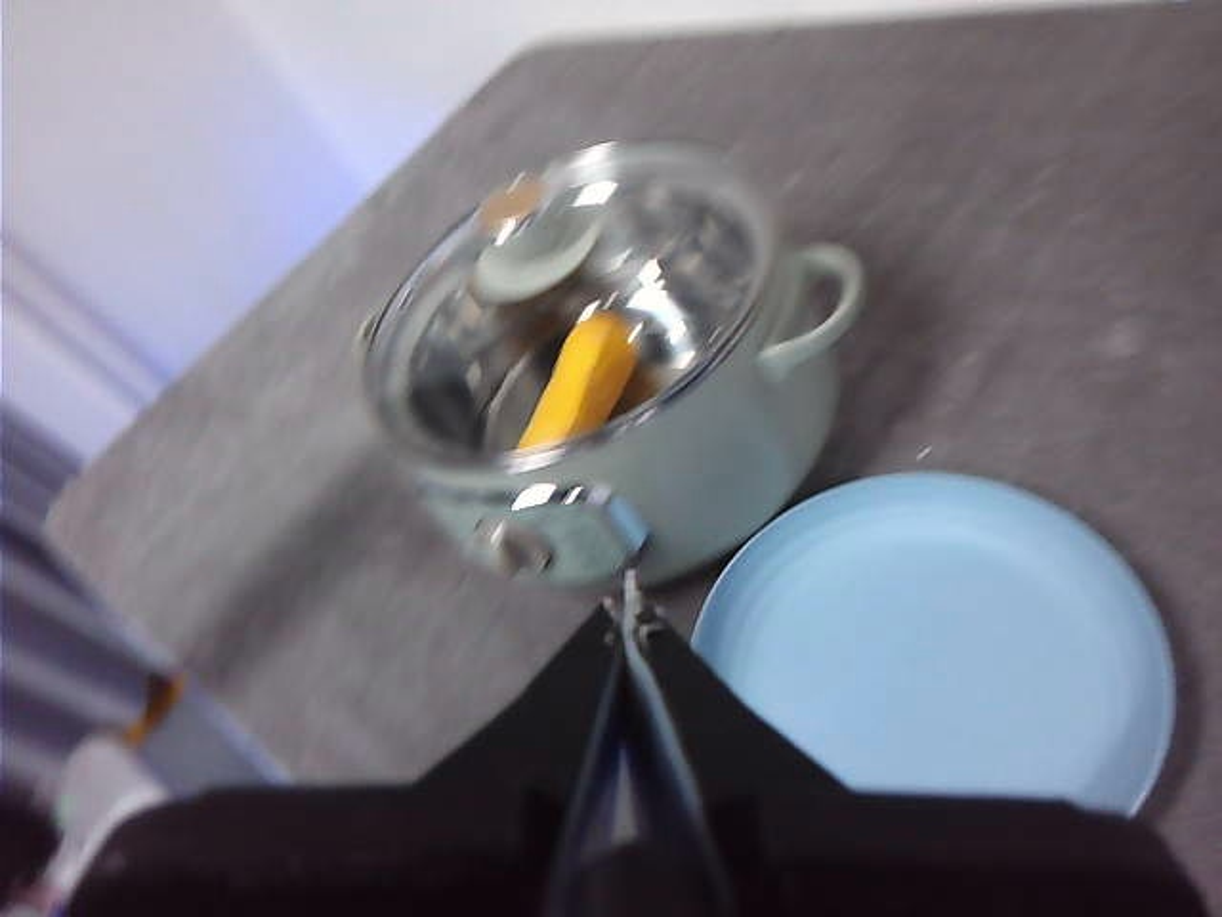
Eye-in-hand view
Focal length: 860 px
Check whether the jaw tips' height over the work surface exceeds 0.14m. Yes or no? Yes
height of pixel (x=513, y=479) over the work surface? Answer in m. 0.126m
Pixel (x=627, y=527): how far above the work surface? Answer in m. 0.083m
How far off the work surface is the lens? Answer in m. 0.391m
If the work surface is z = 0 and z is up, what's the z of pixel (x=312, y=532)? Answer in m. 0.000m
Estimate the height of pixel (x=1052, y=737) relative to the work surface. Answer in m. 0.000m
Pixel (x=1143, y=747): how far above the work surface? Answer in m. 0.016m
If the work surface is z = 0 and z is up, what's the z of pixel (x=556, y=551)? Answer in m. 0.080m
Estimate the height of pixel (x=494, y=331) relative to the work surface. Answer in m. 0.093m
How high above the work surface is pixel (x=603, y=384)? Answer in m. 0.074m
